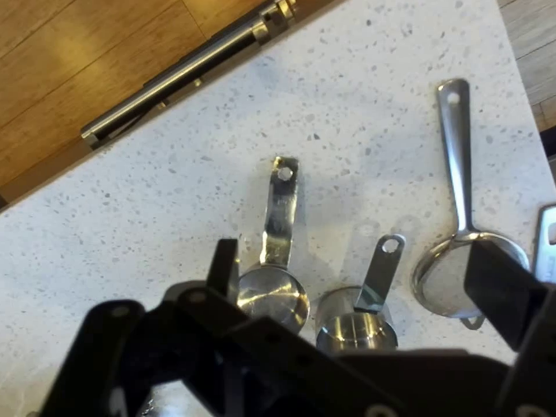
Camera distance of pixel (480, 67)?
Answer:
Looks like 234 mm.
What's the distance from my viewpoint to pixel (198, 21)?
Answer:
1142 mm, roughly.
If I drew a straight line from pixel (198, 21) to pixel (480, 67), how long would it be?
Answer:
About 1055 mm.
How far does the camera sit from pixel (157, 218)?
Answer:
Maybe 292 mm.
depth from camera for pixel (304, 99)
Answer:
Estimated at 248 mm.
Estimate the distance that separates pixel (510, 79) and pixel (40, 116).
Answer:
Straight line: 1379 mm.
